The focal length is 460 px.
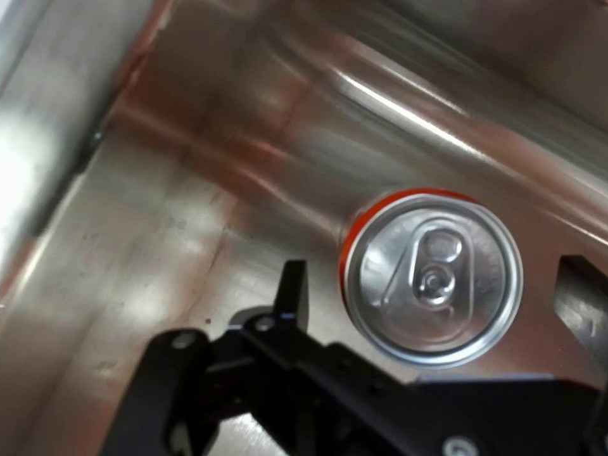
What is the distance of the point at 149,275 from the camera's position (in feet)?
0.673

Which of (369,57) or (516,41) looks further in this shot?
(369,57)

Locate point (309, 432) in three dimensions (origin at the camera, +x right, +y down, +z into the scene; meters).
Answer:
(0.001, 0.044, 0.101)

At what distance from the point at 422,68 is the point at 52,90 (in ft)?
0.468

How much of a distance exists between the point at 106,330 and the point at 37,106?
0.110 m

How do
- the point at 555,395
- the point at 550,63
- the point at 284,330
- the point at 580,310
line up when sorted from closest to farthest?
the point at 555,395 → the point at 284,330 → the point at 580,310 → the point at 550,63

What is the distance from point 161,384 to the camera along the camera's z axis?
0.097 m

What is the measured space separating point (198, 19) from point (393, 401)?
0.402 ft

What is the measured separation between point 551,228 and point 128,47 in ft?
0.608

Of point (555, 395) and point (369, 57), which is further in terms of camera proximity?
point (369, 57)

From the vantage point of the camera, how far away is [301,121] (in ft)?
0.673

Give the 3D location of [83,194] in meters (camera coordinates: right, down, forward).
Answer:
(-0.061, -0.010, 0.137)

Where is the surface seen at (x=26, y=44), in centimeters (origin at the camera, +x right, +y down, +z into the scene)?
(-7.0, -4.7, 12.5)

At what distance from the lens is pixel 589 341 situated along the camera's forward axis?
5.20 inches

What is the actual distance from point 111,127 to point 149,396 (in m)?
0.075

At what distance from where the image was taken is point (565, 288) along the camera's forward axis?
0.147 meters

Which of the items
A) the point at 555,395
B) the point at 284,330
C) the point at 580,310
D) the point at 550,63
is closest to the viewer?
the point at 555,395

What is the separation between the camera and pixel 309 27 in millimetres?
197

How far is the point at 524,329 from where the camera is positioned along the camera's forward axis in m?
0.211

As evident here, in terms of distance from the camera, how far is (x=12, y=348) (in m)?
0.146

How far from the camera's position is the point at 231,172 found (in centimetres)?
20.3

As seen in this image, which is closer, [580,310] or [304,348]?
[304,348]
